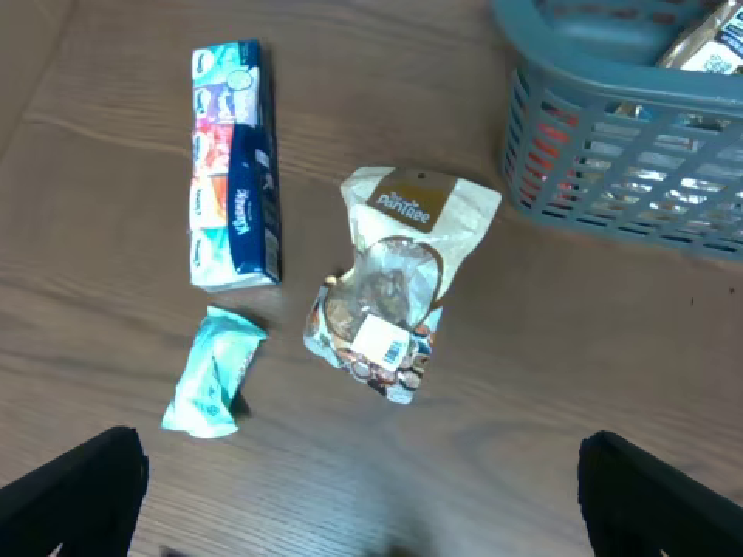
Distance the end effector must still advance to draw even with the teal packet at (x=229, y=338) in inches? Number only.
13

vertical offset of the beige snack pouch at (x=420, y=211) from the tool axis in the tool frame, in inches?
down by 3

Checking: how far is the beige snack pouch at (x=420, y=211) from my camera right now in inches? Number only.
18

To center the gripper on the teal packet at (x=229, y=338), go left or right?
left

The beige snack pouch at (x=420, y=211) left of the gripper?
No.

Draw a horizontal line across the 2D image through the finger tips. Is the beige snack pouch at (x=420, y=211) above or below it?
Above.

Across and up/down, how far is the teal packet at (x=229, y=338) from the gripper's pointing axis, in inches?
left by 5 and down by 7

